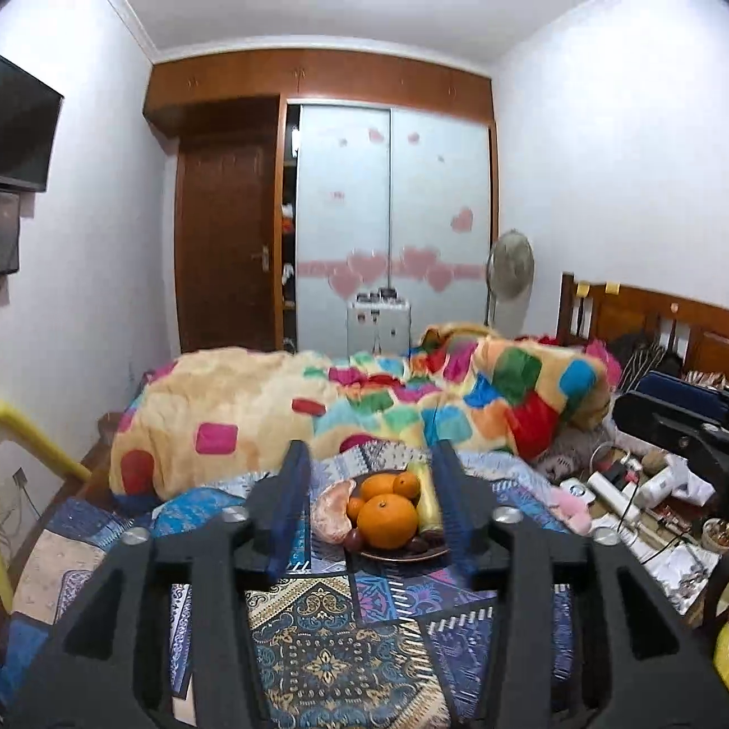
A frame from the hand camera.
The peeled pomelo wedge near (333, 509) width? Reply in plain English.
To grasp the peeled pomelo wedge near (333, 509), the gripper must open about 4.0 cm.
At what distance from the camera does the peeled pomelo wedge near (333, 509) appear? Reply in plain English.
The peeled pomelo wedge near (333, 509) sits 37.7 cm from the camera.
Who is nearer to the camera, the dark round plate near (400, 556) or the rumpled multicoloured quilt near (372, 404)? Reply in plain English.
Depth-wise, of the dark round plate near (400, 556) and the rumpled multicoloured quilt near (372, 404), the nearer is the dark round plate.
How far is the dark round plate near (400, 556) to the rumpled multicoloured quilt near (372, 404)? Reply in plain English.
The distance separating the dark round plate near (400, 556) and the rumpled multicoloured quilt near (372, 404) is roughly 54.9 cm.
